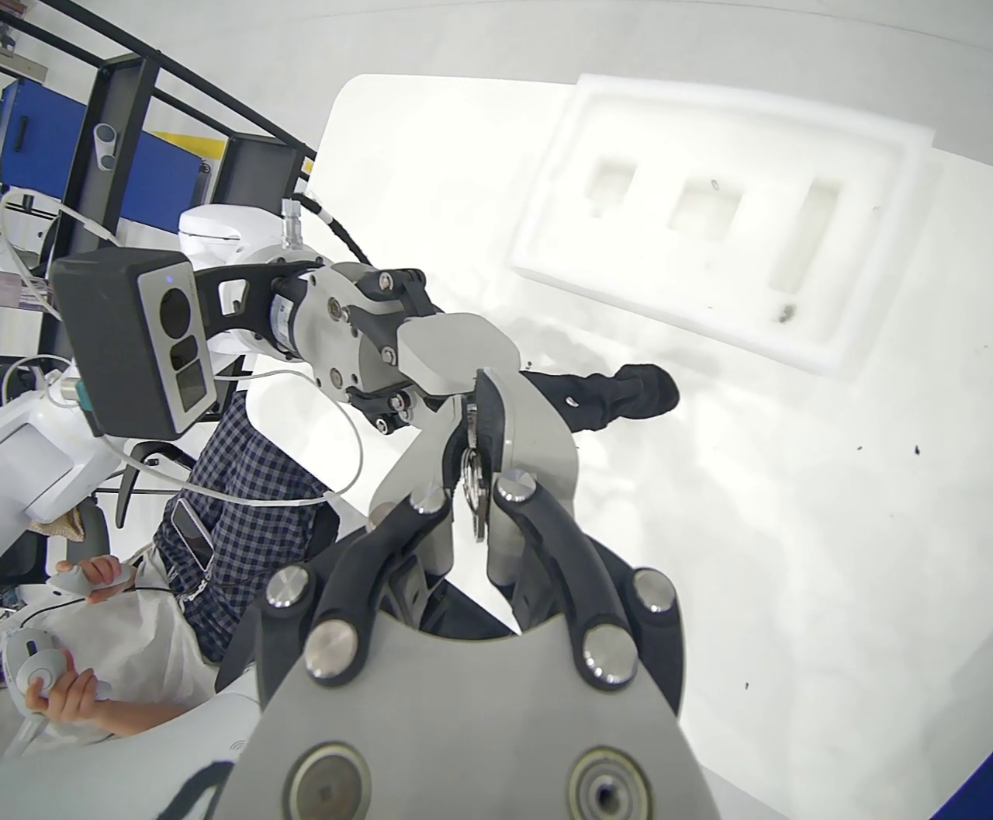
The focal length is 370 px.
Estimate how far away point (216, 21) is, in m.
1.728
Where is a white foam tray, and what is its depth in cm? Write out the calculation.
Pixel: (722, 233)
Edge pixels: (678, 325), (755, 92)
Size in pixels = √((755 − 678)² + (325 − 92)²) = 245 px
Real size ≈ 21.6 cm
Distance from the camera = focal length × real size ÷ size in pixels = 370 × 21.6 ÷ 245 = 32.6 cm
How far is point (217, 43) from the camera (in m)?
1.710
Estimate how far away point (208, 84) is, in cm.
65.9
